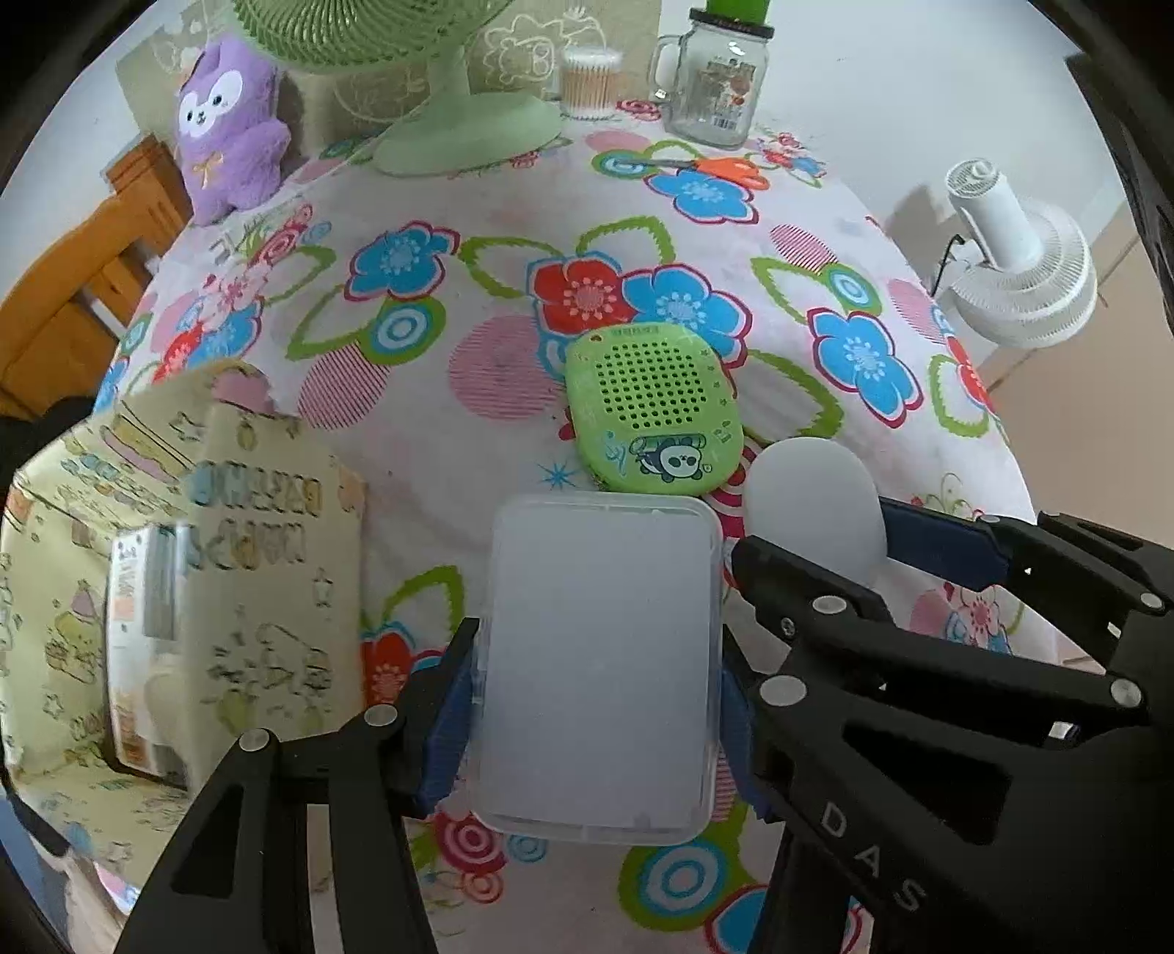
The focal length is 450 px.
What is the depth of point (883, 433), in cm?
20.3
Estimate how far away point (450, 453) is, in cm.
18.8
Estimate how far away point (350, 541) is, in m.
0.158
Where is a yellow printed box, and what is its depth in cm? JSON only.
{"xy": [287, 674], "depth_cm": 9.8}
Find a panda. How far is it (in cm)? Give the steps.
Location: (670, 455)
Edge pixels: (639, 462), (701, 455)
Size in pixels = √((701 − 639)² + (462 − 455)²) = 62 px
True size ≈ 2.7 cm
Depth = focal length × true size / size in pixels = 450 × 2.7 / 62 = 19.6 cm
